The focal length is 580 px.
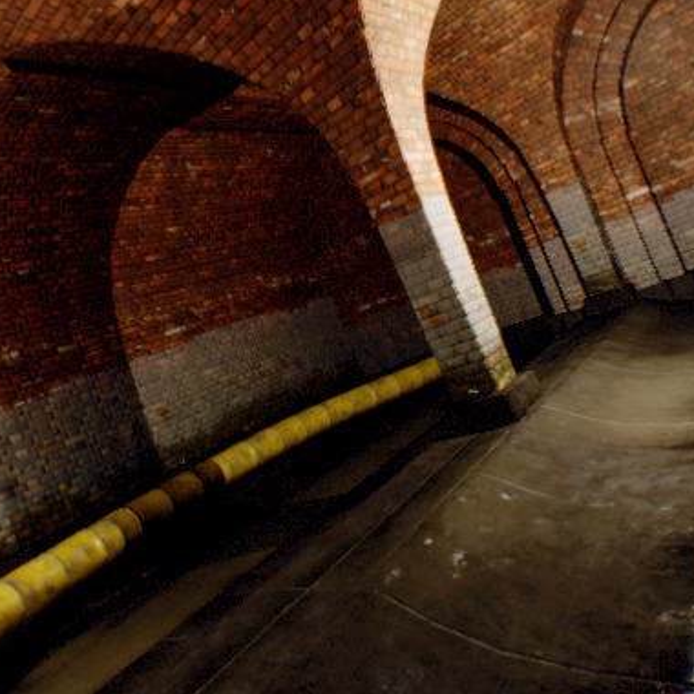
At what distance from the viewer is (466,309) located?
184 inches

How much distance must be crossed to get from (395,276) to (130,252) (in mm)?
5161

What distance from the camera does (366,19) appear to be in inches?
164

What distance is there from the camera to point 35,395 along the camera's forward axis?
6.82 m

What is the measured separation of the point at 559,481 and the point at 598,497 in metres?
0.26

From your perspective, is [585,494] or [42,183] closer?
[585,494]

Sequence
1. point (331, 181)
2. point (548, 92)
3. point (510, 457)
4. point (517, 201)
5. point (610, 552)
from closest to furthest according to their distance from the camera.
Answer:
point (610, 552), point (510, 457), point (548, 92), point (517, 201), point (331, 181)

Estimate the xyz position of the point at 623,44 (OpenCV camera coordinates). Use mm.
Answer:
(3627, -4000, 7653)

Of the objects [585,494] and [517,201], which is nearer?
[585,494]

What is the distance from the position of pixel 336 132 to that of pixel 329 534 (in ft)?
10.2

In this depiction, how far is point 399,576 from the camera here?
9.36 feet

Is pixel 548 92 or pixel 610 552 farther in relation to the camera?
pixel 548 92

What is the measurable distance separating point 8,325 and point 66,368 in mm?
844

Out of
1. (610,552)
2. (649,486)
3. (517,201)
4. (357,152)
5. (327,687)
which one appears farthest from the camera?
(517,201)

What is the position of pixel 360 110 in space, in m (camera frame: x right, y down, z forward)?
(0.10, -1.89, 4.56)

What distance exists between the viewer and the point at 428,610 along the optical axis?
2.67 meters

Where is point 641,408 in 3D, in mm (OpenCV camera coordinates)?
(2263, 454, 4649)

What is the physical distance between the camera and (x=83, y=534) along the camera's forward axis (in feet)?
18.7

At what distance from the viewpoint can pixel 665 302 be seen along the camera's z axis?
7.94 meters

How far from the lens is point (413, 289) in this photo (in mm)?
4850

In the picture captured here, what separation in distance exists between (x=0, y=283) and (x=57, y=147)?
1728mm

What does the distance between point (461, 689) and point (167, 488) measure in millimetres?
5019

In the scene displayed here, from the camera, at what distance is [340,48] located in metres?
4.34
